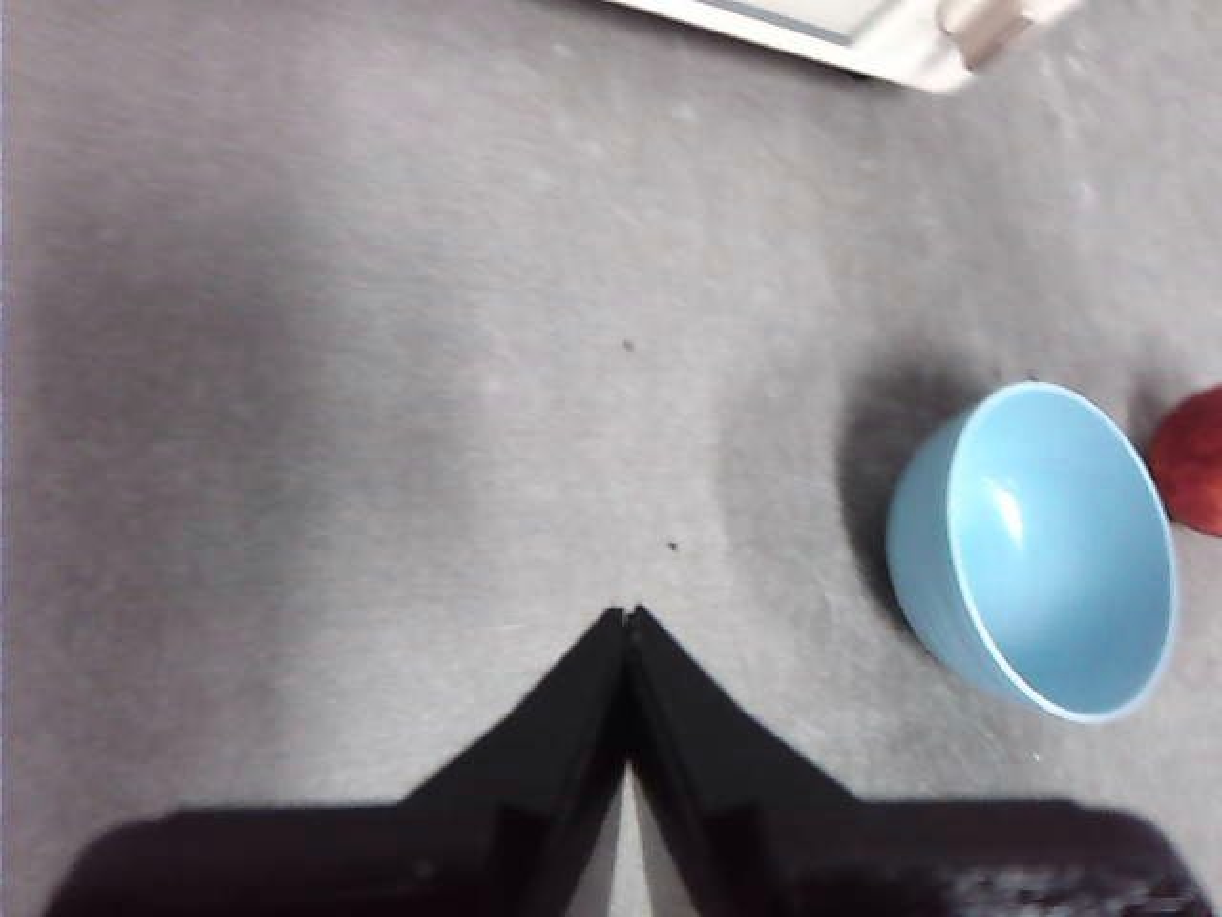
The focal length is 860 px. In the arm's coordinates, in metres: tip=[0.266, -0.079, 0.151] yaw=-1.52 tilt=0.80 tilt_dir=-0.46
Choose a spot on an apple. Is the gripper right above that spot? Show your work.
Apple: at (1186, 449)
Where the gripper would land: (403, 709)
Offset right in the image ~ 0.347 m
Offset up in the image ~ 0.121 m
Image right, in the arm's axes = (cos(yaw), sin(yaw)) = (cos(-1.52), sin(-1.52)) = (0.051, -0.999)
Image up, in the arm's axes = (-sin(yaw), cos(yaw)) = (0.999, 0.051)
Move = offset right * image right + offset up * image up = 0.347 * (0.051, -0.999) + 0.121 * (0.999, 0.051) = (0.139, -0.340) m
New position = tip + move = (0.266, -0.079) + (0.139, -0.340) = (0.405, -0.419) m
Length of the move = sqrt(0.139**2 + (-0.340)**2) = 0.367 m
Lined up (within 0.02 m)? 0.367 >= 0.02, so no
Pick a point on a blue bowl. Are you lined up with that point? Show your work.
Blue bowl: at (1028, 539)
Where the gripper would land: (403, 709)
Offset right in the image ~ 0.251 m
Offset up in the image ~ 0.072 m
Image right, in the arm's axes = (cos(yaw), sin(yaw)) = (cos(-1.52), sin(-1.52)) = (0.051, -0.999)
Image up, in the arm's axes = (-sin(yaw), cos(yaw)) = (0.999, 0.051)
Move = offset right * image right + offset up * image up = 0.251 * (0.051, -0.999) + 0.072 * (0.999, 0.051) = (0.085, -0.247) m
New position = tip + move = (0.266, -0.079) + (0.085, -0.247) = (0.351, -0.326) m
Length of the move = sqrt(0.085**2 + (-0.247)**2) = 0.261 m
Lined up (within 0.02 m)? 0.261 >= 0.02, so no
